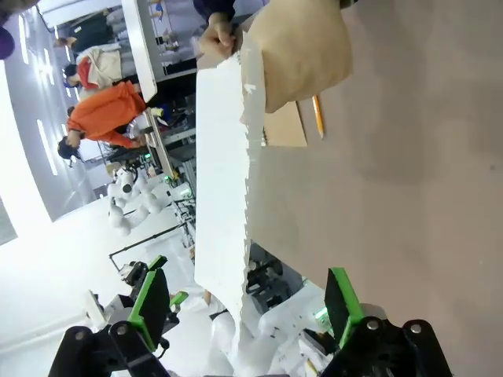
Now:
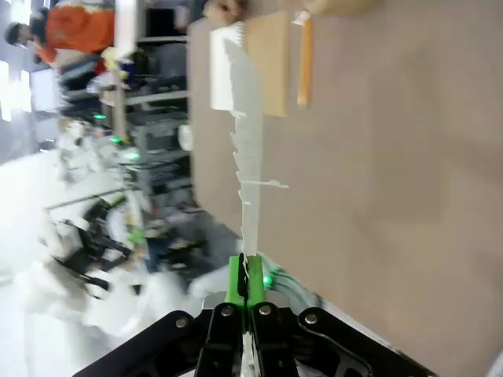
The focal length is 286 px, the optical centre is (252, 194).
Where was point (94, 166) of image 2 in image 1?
[149, 207]
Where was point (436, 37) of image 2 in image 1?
[449, 22]
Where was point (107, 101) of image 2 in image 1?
[148, 143]
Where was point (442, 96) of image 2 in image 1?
[474, 99]
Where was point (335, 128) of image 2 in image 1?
[360, 154]
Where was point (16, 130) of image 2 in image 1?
[67, 182]
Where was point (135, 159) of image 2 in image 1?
[187, 194]
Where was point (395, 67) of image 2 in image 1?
[410, 71]
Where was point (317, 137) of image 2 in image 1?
[343, 167]
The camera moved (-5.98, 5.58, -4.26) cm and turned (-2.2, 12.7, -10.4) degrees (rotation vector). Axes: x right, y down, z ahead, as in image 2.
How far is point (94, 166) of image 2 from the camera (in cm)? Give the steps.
In image 1: (149, 207)
Lens distortion: too large to triangulate
Depth ≈ 215.9 cm
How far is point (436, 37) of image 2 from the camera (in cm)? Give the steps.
In image 1: (449, 22)
Lens distortion: too large to triangulate
Depth ≈ 25.4 cm
